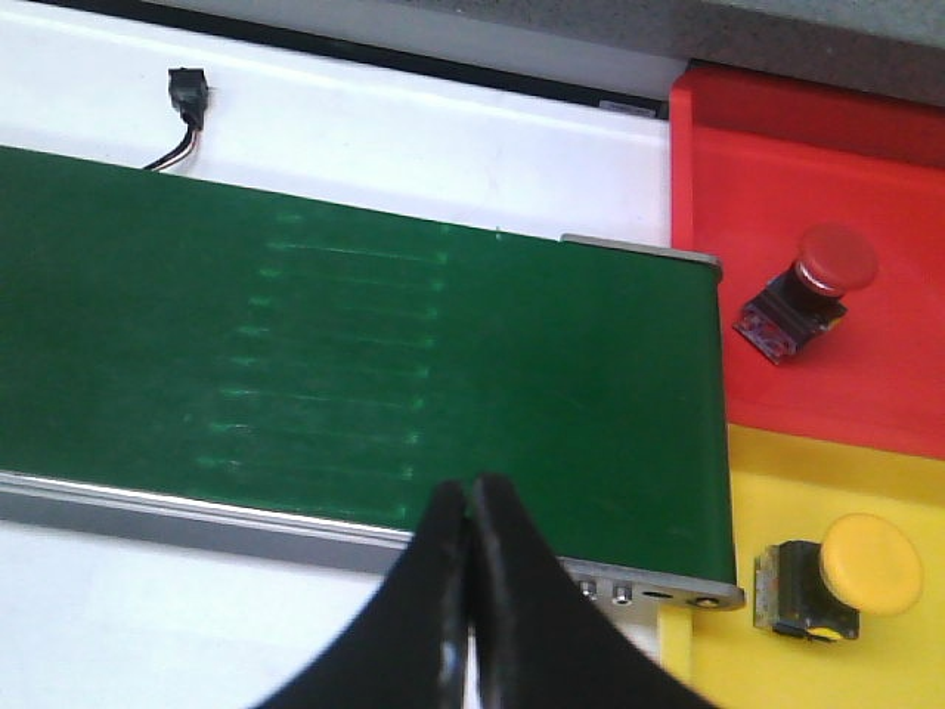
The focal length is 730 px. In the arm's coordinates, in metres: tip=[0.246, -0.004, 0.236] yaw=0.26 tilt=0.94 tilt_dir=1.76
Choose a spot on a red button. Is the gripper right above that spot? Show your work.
Red button: pixel (837, 262)
Where the gripper would land: (446, 687)
Gap right in the image: about 0.185 m
Gap up in the image: about 0.182 m
Image right, in the arm's axes = (cos(yaw), sin(yaw)) = (cos(0.26), sin(0.26)) = (0.966, 0.257)
Image up, in the arm's axes = (-sin(yaw), cos(yaw)) = (-0.257, 0.966)
Move = gap right * image right + gap up * image up = 0.185 * (0.966, 0.257) + 0.182 * (-0.257, 0.966) = (0.132, 0.223) m
New position = tip + move = (0.246, -0.004) + (0.132, 0.223) = (0.378, 0.219) m
Distance to move = sqrt(0.132^2 + 0.223^2) = 0.259 m
Lined up (within 0.02 m)? 0.259 >= 0.02, so no
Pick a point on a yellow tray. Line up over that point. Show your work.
Yellow tray: pixel (795, 483)
Where the gripper would land: (446, 687)
Gap right in the image: about 0.177 m
Gap up in the image: about 0.102 m
Image right, in the arm's axes = (cos(yaw), sin(yaw)) = (cos(0.26), sin(0.26)) = (0.966, 0.257)
Image up, in the arm's axes = (-sin(yaw), cos(yaw)) = (-0.257, 0.966)
Move = gap right * image right + gap up * image up = 0.177 * (0.966, 0.257) + 0.102 * (-0.257, 0.966) = (0.145, 0.144) m
New position = tip + move = (0.246, -0.004) + (0.145, 0.144) = (0.391, 0.140) m
Distance to move = sqrt(0.145^2 + 0.144^2) = 0.204 m
Lined up already (within 0.02 m)? 0.204 >= 0.02, so no
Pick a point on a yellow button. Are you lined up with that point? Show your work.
Yellow button: pixel (871, 567)
Where the gripper would land: (446, 687)
Gap right in the image: about 0.159 m
Gap up in the image: about 0.039 m
Image right, in the arm's axes = (cos(yaw), sin(yaw)) = (cos(0.26), sin(0.26)) = (0.966, 0.257)
Image up, in the arm's axes = (-sin(yaw), cos(yaw)) = (-0.257, 0.966)
Move = gap right * image right + gap up * image up = 0.159 * (0.966, 0.257) + 0.039 * (-0.257, 0.966) = (0.144, 0.079) m
New position = tip + move = (0.246, -0.004) + (0.144, 0.079) = (0.390, 0.075) m
Distance to move = sqrt(0.144^2 + 0.079^2) = 0.164 m
Lined up (within 0.02 m)? 0.164 >= 0.02, so no
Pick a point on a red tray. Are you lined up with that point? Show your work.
Red tray: pixel (775, 155)
Where the gripper would land: (446, 687)
Gap right in the image: about 0.220 m
Gap up in the image: about 0.329 m
Image right, in the arm's axes = (cos(yaw), sin(yaw)) = (cos(0.26), sin(0.26)) = (0.966, 0.257)
Image up, in the arm's axes = (-sin(yaw), cos(yaw)) = (-0.257, 0.966)
Move = gap right * image right + gap up * image up = 0.220 * (0.966, 0.257) + 0.329 * (-0.257, 0.966) = (0.128, 0.374) m
New position = tip + move = (0.246, -0.004) + (0.128, 0.374) = (0.374, 0.370) m
Distance to move = sqrt(0.128^2 + 0.374^2) = 0.395 m
Lined up (within 0.02 m)? 0.395 >= 0.02, so no
